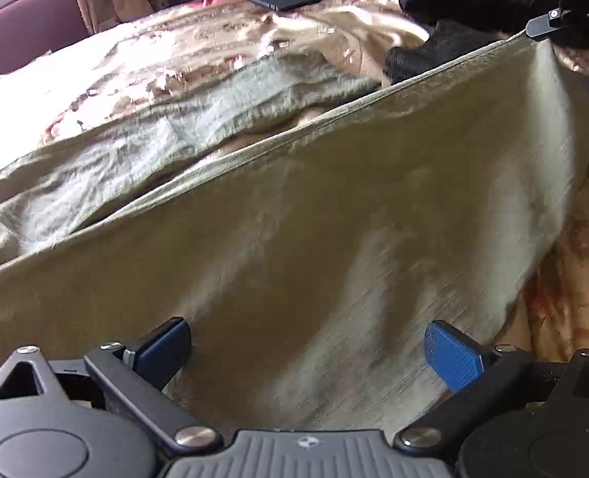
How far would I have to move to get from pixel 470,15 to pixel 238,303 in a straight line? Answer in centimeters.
Straight line: 55.0 centimeters.
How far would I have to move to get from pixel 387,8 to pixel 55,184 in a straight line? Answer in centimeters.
Straight line: 59.7 centimeters.
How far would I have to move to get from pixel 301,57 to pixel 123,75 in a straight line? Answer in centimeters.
Straight line: 28.1 centimeters.
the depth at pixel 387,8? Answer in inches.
That's 23.0 inches.
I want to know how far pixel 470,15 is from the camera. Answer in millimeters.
It's 460 millimeters away.
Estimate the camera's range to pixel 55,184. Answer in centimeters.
Somewhere near 28.9 centimeters.
